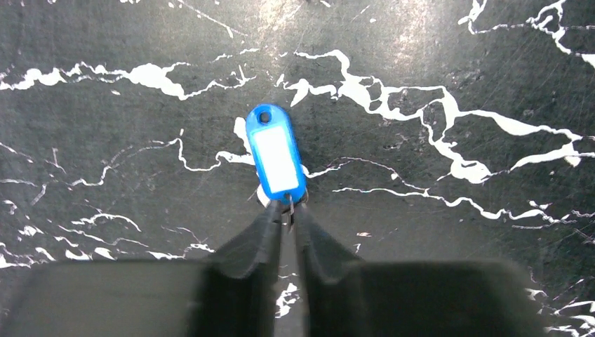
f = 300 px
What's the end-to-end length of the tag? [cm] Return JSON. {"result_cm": 4.9}
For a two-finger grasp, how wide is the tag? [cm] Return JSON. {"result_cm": 2.1}
